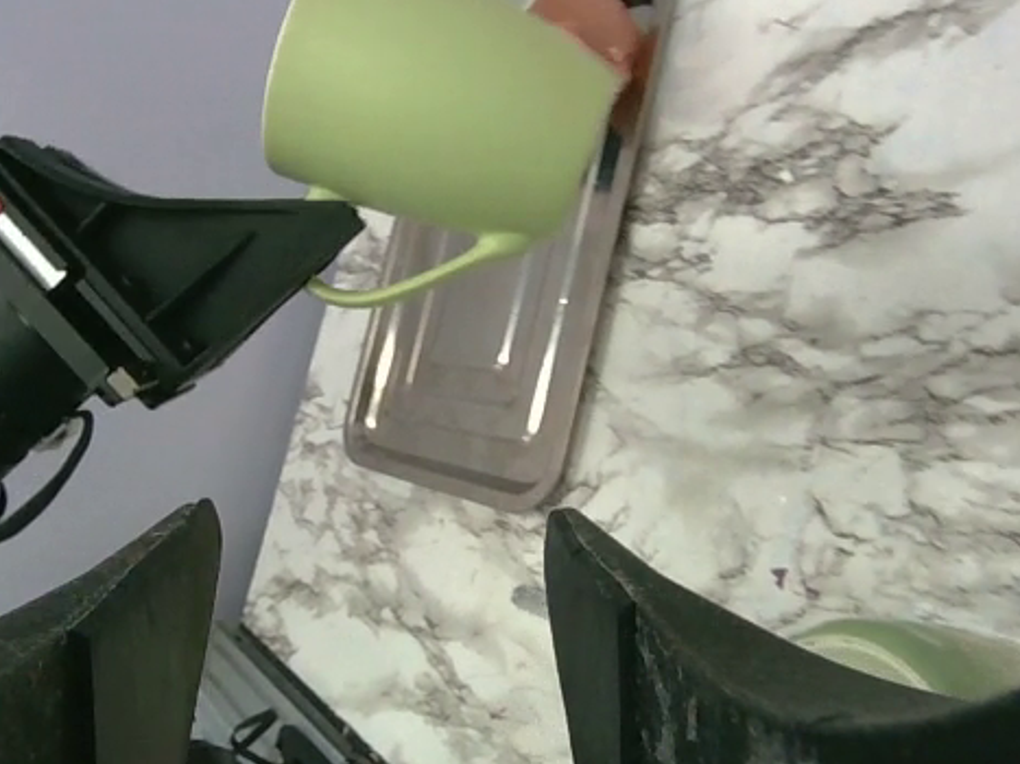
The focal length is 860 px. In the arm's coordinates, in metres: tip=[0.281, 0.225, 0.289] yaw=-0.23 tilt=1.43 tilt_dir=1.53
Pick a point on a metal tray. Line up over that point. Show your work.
Metal tray: pixel (470, 411)
Spot straight below the gripper: (921, 650)
Error right in the image ≈ -0.281 m
Error up in the image ≈ 0.220 m
Image right, in the arm's axes = (cos(yaw), sin(yaw)) = (cos(-0.23), sin(-0.23)) = (0.974, -0.228)
Image up, in the arm's axes = (-sin(yaw), cos(yaw)) = (0.228, 0.974)
Move = error right * image right + error up * image up = -0.281 * (0.974, -0.228) + 0.220 * (0.228, 0.974) = (-0.224, 0.278) m
Target = tip + move = (0.281, 0.225) + (-0.224, 0.278) = (0.057, 0.503) m
Length of the move = sqrt((-0.224)^2 + 0.278^2) = 0.357 m
Lined up to begin with (within 0.02 m)? 0.357 >= 0.02, so no
